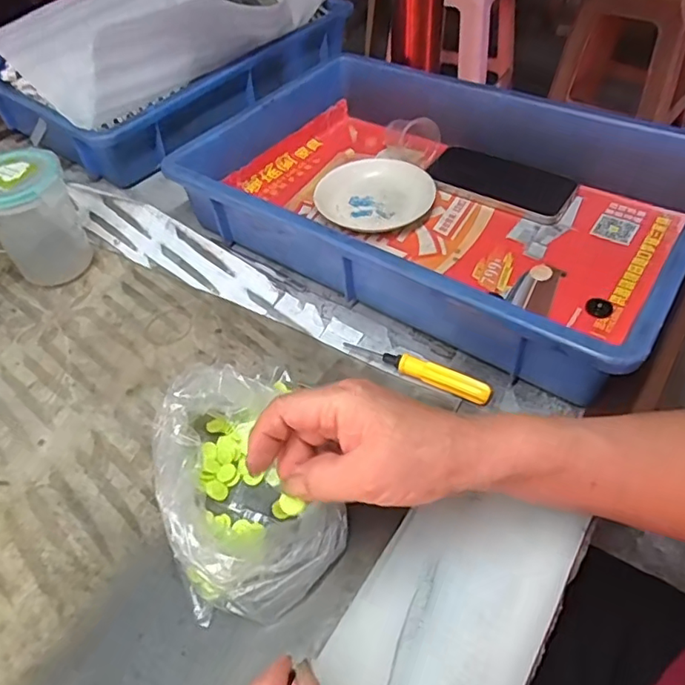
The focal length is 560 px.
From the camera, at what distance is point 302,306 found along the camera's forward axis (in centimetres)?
48.9

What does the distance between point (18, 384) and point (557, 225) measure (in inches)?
18.98

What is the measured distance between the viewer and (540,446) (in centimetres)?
28.7

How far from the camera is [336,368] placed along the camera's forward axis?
0.438 m

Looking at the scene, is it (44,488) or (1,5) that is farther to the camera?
(1,5)

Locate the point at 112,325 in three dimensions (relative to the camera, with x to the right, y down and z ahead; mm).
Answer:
(-198, -16, 484)

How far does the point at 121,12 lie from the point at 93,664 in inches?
24.65

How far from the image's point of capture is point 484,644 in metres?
0.309

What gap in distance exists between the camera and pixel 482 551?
0.337m

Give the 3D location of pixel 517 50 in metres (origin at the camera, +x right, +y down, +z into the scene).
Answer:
(0.611, -1.026, 1.911)

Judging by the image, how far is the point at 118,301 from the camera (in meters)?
0.502

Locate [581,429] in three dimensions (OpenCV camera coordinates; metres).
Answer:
(0.124, 0.044, 0.297)

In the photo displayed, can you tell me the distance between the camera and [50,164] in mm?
458

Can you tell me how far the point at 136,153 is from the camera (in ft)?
1.959

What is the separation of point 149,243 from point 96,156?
0.438ft

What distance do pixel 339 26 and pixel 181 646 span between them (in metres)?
0.707

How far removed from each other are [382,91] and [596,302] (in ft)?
1.129

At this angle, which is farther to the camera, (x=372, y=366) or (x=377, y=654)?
(x=372, y=366)

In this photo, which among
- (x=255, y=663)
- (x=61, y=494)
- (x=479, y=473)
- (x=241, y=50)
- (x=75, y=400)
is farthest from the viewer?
(x=241, y=50)

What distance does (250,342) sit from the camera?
1.524 feet

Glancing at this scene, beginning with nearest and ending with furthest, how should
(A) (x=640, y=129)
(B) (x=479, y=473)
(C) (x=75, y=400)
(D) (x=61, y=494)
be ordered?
(B) (x=479, y=473), (D) (x=61, y=494), (C) (x=75, y=400), (A) (x=640, y=129)

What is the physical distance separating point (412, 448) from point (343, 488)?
0.128 ft

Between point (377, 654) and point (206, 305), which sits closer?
point (377, 654)
